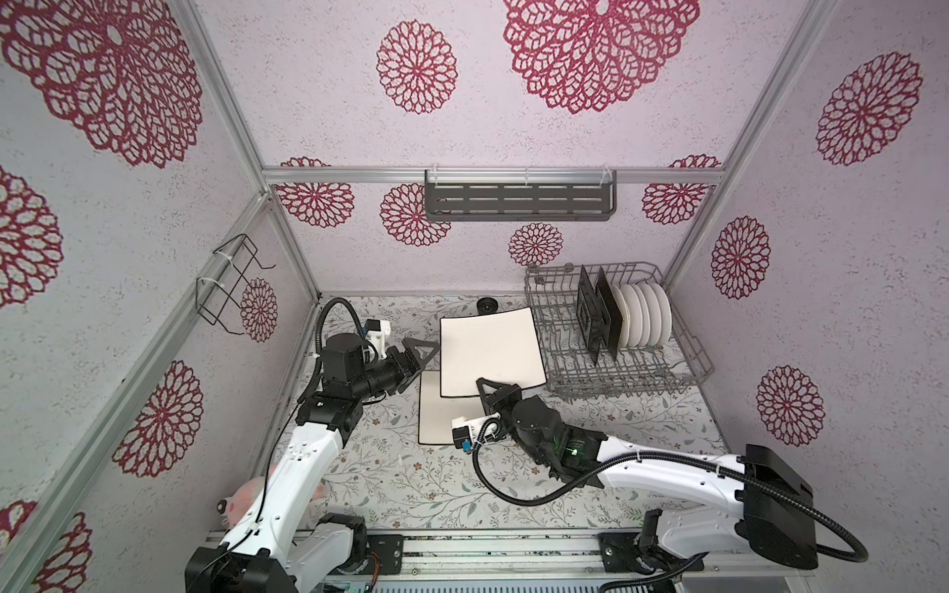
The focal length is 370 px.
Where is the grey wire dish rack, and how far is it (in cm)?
(614, 330), 98.1 cm
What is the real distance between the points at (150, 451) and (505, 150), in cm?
96.2
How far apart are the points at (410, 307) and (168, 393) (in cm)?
66.0
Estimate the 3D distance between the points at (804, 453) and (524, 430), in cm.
64.4
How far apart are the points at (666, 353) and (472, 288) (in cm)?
63.7
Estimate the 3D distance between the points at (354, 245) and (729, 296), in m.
1.072
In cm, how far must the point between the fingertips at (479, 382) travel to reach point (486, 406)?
9.4
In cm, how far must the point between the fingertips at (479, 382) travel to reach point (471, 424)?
11.5
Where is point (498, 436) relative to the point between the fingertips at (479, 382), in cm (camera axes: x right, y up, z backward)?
3.1, -7.9, 10.7
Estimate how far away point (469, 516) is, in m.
0.805
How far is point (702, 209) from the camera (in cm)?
102.7
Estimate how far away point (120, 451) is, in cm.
58.6
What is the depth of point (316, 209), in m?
1.039
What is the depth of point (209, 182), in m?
0.785
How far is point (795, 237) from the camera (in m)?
0.777
